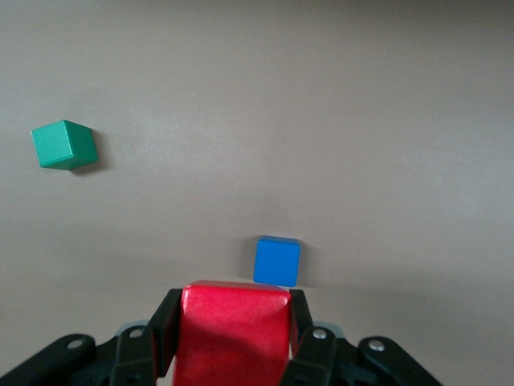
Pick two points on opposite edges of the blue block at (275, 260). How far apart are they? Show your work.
Actual size ≈ 4.8 cm
Opposite edges: (256, 258), (298, 263)
Apparent size = sqrt((298 - 256)^2 + (263 - 258)^2) = 42 px
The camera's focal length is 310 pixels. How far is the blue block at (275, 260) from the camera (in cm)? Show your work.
Distance from the camera = focal length * actual size / apparent size = 310 * 4.8 / 42 = 35.4 cm
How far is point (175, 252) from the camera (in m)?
0.418
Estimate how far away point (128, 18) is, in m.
0.425
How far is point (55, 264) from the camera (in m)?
0.438
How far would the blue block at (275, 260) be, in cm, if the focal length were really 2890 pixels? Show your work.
Distance from the camera = focal length * actual size / apparent size = 2890 * 4.8 / 42 = 330.3 cm
